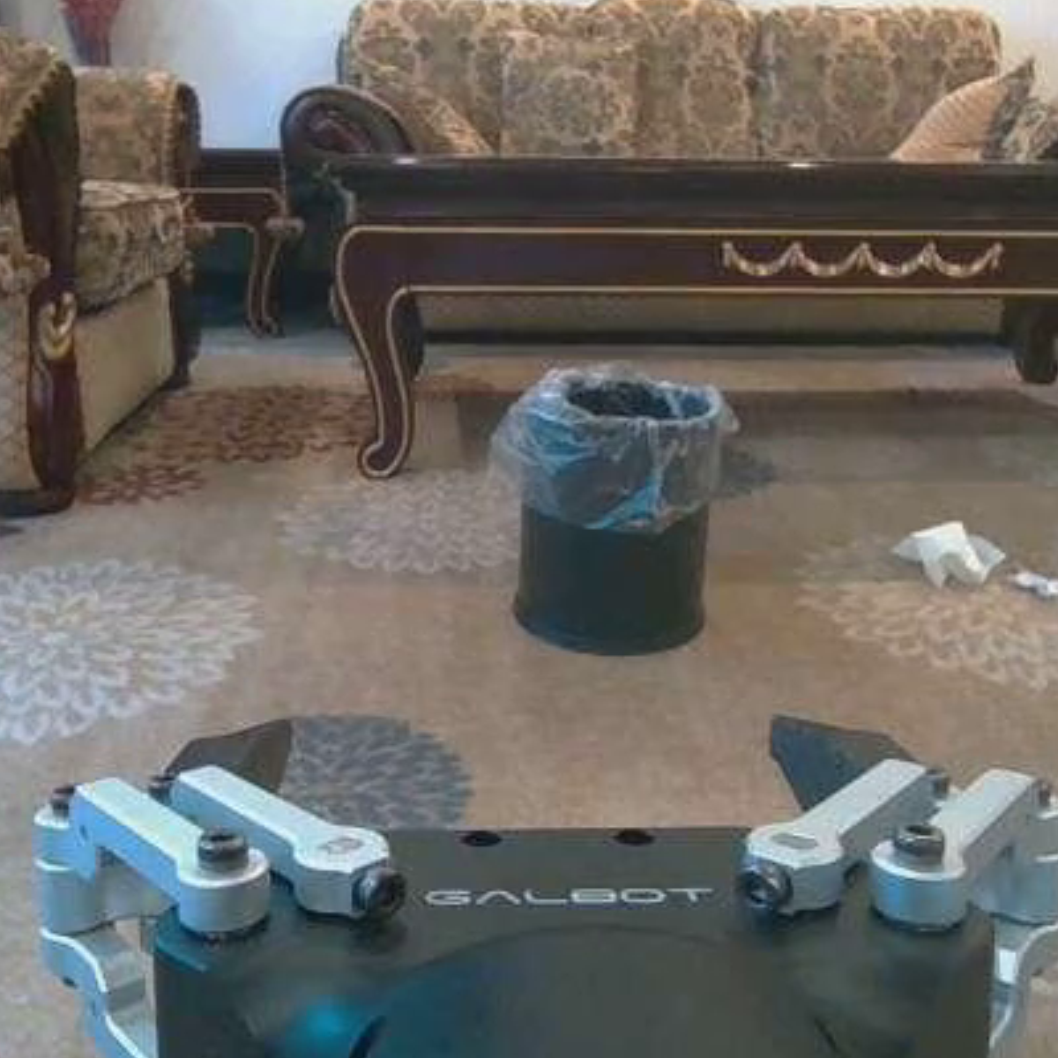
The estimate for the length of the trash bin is 34.7 cm.
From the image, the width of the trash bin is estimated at 20.5 cm.
